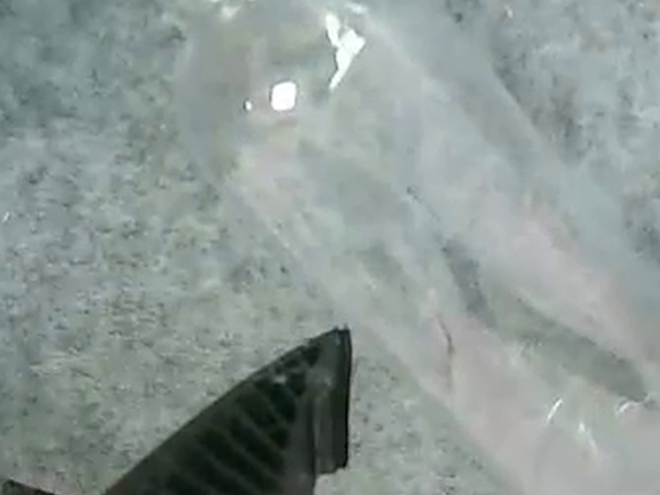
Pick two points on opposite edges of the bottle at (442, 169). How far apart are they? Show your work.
True span ≈ 5.0 cm
Edge pixels: (319, 284), (515, 102)
Apparent span = √((515 − 319)² + (284 − 102)²) = 267 px
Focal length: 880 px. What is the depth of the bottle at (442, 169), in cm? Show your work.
Depth = focal length × true span ÷ apparent span = 880 × 5.0 ÷ 267 = 16.5 cm
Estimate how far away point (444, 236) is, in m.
0.162
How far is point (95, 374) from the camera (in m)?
0.176
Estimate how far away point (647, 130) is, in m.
0.153
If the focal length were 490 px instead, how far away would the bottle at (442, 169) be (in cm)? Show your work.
Depth = focal length × true span ÷ apparent span = 490 × 5.0 ÷ 267 = 9.2 cm
